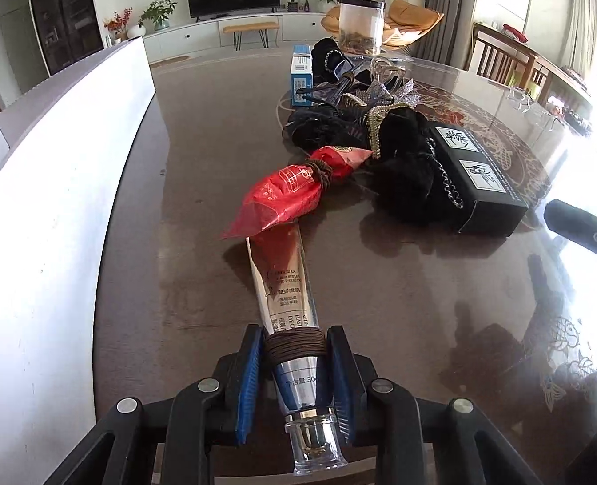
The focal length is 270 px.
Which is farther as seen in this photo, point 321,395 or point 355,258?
point 355,258

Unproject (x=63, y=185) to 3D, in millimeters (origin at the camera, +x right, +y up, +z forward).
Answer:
(-133, 36, 111)

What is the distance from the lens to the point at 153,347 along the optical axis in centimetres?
12.3

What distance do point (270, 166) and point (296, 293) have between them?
0.12m

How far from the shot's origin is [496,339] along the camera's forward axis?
127 mm

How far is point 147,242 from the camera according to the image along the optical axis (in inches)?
6.46

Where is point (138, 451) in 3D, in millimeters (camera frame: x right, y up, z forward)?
(-41, -53, 45)

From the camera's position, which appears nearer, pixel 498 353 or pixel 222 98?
pixel 498 353

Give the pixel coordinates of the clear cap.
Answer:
[316, 438]

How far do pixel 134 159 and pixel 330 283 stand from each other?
21.8cm

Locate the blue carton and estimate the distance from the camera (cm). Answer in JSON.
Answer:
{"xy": [300, 75], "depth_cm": 25.4}

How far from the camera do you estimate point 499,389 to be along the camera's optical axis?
10.8cm

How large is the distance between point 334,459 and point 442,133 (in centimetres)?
23.7

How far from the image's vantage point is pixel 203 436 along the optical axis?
2.04 inches

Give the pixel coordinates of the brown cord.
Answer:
(295, 345)

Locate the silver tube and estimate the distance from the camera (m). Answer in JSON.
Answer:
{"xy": [287, 304], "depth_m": 0.131}

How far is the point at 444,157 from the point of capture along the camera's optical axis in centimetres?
18.0

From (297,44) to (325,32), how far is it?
312 mm

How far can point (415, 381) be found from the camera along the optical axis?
0.12 meters

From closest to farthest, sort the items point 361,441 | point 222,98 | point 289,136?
point 361,441
point 289,136
point 222,98

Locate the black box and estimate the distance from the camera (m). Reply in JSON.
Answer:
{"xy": [476, 180], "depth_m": 0.161}

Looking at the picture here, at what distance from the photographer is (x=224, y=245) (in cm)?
16.3

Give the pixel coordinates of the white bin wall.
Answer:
[44, 205]
